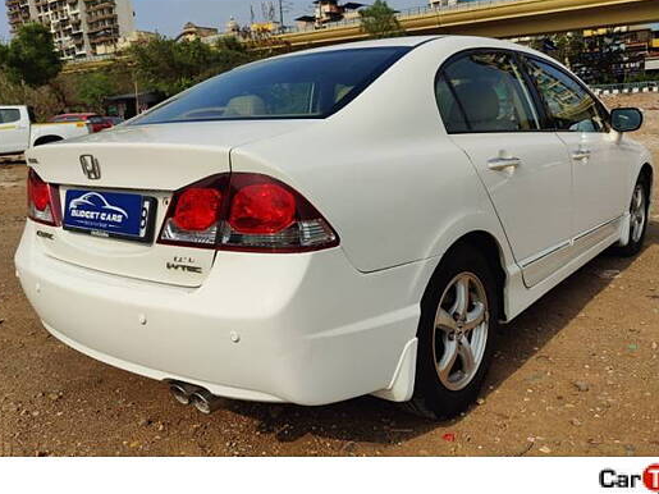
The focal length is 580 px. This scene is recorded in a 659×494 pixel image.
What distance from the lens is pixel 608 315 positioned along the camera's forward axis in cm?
342

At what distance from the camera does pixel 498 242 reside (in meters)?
2.55

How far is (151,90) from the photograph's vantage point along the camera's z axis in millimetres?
49723

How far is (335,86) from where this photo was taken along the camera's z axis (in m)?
2.33

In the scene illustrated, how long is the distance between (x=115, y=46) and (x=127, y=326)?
287ft

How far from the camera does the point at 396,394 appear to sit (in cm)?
209

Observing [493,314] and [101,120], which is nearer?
[493,314]

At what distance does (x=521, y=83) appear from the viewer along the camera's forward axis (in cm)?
308

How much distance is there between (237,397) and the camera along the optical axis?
1.90 metres

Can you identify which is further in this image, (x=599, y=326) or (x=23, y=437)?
(x=599, y=326)

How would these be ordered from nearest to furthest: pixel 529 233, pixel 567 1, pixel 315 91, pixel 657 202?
pixel 315 91, pixel 529 233, pixel 657 202, pixel 567 1

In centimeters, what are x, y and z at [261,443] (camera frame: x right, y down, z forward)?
(-27, 78, 235)

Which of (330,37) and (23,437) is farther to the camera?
(330,37)

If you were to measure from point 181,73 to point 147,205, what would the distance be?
146 ft

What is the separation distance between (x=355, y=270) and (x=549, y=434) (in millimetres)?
1123

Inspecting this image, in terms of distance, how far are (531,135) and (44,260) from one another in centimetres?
237

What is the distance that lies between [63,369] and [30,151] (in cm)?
121

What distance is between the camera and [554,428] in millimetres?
2328

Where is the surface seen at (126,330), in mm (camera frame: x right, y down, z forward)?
(-695, 286, 2018)

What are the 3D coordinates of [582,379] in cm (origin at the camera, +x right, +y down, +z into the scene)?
(119, 62, 269)

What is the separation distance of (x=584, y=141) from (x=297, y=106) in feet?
6.63

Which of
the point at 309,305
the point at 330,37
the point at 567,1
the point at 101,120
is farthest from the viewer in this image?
the point at 330,37

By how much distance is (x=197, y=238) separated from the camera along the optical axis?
1.86 metres
